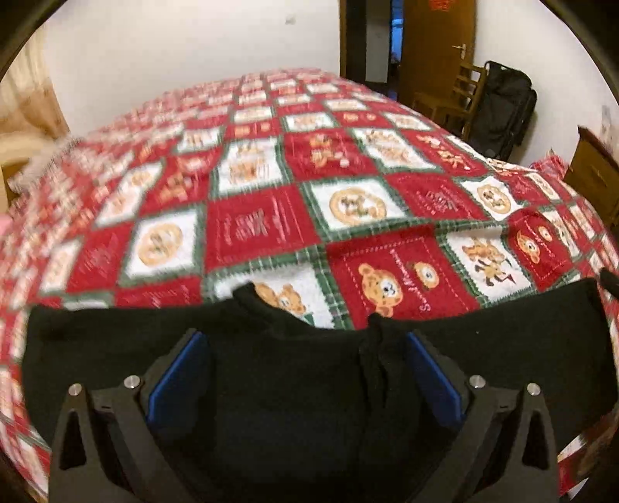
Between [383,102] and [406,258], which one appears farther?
[383,102]

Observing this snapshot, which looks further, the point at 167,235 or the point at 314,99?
the point at 314,99

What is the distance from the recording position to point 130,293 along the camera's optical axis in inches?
6.58

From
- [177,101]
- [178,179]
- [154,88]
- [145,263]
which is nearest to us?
[145,263]

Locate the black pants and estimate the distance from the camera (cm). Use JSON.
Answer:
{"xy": [294, 387], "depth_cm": 12.8}

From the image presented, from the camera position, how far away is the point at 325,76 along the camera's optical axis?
0.678m

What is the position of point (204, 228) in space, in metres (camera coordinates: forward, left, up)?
(0.210, 0.093, 0.033)

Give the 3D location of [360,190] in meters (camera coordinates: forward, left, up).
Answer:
(0.224, -0.058, 0.073)

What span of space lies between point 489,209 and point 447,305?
0.524 ft

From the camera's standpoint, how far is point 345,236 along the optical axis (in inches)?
7.00

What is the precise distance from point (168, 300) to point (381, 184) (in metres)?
0.228

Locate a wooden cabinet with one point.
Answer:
(596,170)

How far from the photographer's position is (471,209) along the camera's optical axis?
205 mm

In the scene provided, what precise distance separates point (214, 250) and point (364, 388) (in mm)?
157

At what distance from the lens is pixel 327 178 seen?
24.0 centimetres

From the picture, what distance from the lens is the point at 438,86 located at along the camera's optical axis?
1416 mm

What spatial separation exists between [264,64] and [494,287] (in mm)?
2247

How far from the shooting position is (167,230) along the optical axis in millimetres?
212

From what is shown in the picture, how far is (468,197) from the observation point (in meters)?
0.218
